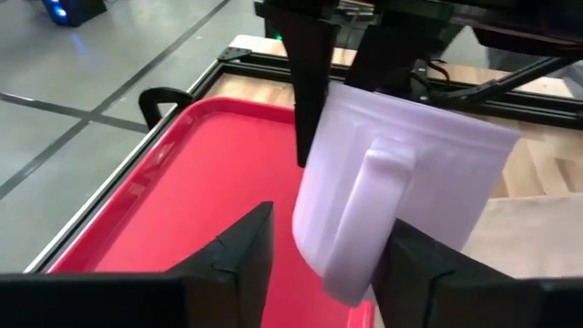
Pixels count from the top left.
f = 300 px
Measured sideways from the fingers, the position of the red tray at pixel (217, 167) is 13.0 centimeters left.
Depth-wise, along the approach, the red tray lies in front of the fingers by 33.7 centimeters.
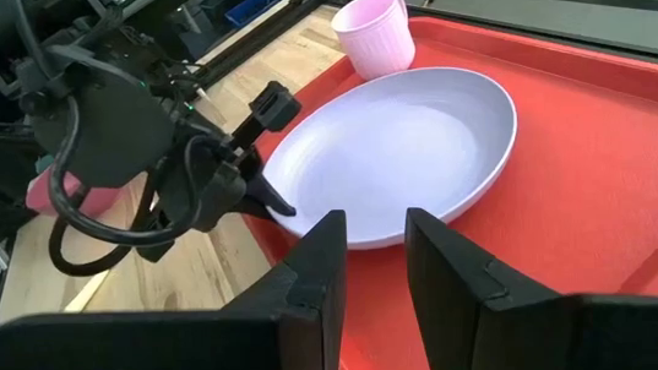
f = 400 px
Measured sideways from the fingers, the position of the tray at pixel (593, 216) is 17.5 centimeters right.
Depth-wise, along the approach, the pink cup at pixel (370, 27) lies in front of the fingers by 37.8 centimeters.
